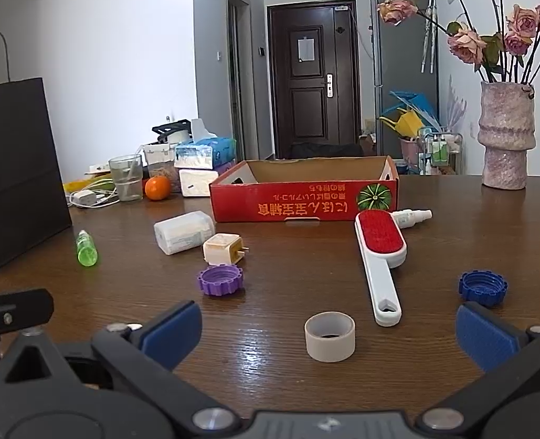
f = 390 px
**How much farther from the camera is the surface at (299, 79) than the surface at (436, 28)?**
The surface at (299, 79) is 2.14 m farther back.

**camera to the surface at (239, 3) distance pls**
3.99 m.

**What's the distance from my viewpoint to the surface at (457, 181)?**
0.84 m from the camera.

**Estimate how far from the lens the surface at (230, 120) is.**
3.89 m.

